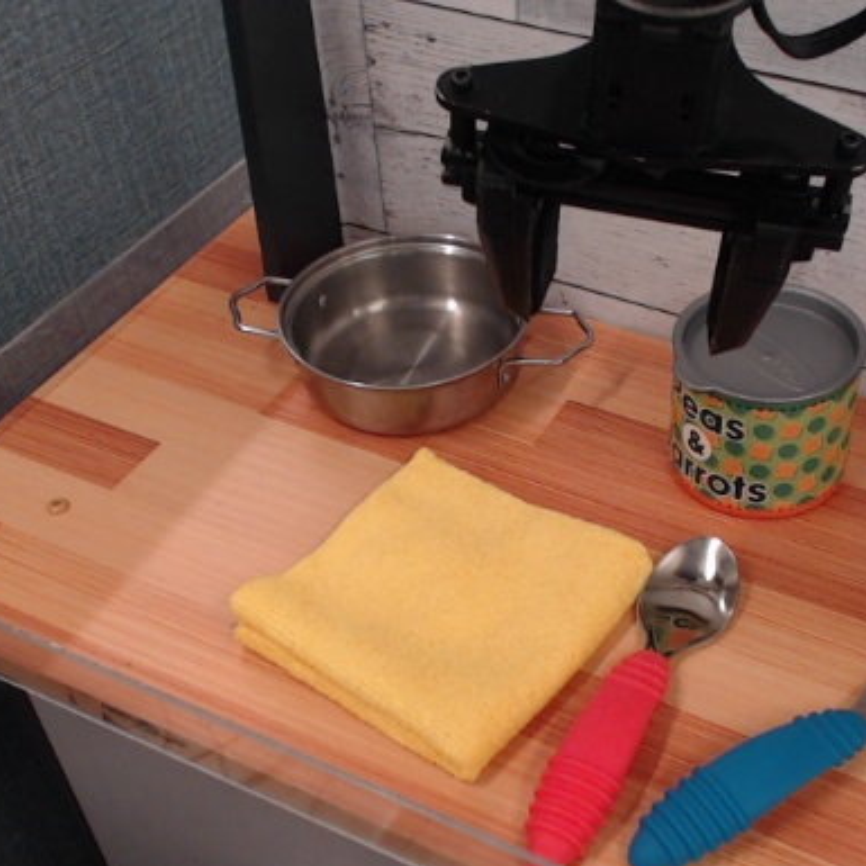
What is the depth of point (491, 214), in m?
0.34
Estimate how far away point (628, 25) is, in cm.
28.7
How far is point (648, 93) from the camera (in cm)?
30.0
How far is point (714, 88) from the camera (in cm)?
29.6
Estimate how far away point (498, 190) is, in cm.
33.1
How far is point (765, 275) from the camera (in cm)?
33.5
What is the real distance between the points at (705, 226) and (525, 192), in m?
0.05
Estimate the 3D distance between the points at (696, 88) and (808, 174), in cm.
3.6
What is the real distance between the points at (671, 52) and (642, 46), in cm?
0.6
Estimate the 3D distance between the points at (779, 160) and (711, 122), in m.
0.02
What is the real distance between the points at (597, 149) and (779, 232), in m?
0.05
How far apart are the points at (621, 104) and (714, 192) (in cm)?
3.9
